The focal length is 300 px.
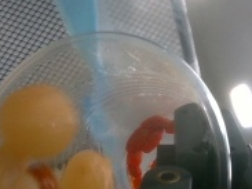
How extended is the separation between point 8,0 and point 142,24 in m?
0.09

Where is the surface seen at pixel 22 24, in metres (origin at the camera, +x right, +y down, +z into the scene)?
(-0.065, -0.045, 0.206)

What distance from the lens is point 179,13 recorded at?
187 mm

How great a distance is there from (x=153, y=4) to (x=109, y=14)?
29 mm

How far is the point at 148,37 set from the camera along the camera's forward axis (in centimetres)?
18.7

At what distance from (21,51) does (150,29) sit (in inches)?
3.36

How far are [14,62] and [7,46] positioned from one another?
0.036ft

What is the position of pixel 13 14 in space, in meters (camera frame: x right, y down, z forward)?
(-0.071, -0.051, 0.207)

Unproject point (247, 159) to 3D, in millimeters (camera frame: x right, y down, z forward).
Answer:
(32, 17, 75)

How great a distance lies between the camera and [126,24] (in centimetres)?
18.1

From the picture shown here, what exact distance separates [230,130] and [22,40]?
0.527ft

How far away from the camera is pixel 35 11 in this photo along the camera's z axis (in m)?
0.21

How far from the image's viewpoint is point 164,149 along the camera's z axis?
8.7cm

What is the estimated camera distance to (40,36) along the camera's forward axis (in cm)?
20.6

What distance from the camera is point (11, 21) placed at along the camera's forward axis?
206 mm

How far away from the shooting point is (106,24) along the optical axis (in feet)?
0.57

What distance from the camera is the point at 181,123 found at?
9.0 centimetres
